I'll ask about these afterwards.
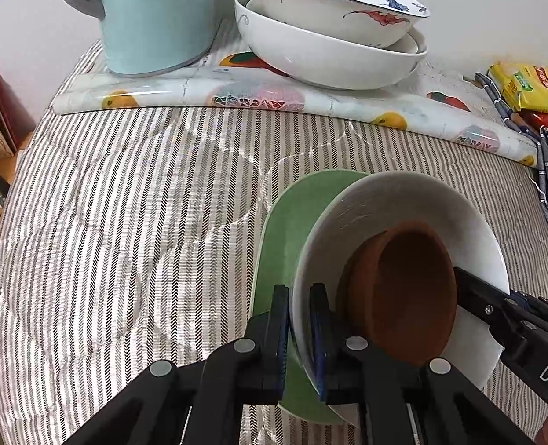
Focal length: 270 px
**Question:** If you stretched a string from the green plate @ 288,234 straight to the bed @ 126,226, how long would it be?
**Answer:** Approximately 4.6 inches.

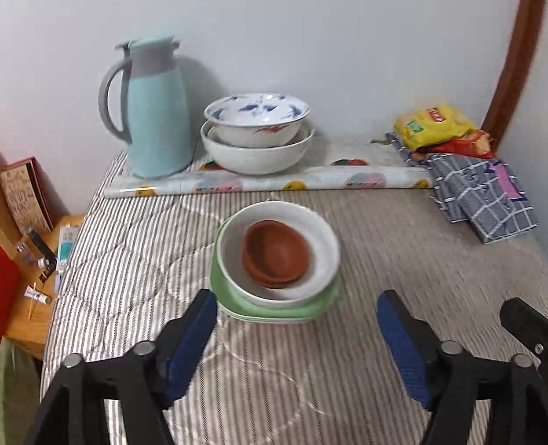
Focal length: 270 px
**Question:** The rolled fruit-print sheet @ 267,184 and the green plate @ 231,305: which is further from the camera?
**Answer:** The rolled fruit-print sheet.

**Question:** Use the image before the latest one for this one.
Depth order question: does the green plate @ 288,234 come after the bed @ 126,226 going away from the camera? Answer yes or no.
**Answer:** No.

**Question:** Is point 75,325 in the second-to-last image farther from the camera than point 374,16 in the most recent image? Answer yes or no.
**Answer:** No.

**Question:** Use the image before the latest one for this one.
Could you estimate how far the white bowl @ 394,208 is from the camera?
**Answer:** Approximately 5.1 inches.

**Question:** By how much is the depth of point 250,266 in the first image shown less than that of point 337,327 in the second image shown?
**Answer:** 4.5 inches.

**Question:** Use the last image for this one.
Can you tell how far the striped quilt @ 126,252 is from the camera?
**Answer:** Approximately 13.6 inches.

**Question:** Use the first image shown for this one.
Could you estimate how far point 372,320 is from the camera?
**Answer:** Approximately 3.6 inches.

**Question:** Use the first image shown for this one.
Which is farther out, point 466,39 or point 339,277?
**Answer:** Point 466,39.

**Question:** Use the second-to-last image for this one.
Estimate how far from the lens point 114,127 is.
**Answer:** Approximately 7.9 inches.

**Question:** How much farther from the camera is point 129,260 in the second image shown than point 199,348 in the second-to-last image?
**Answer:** 7.5 inches.

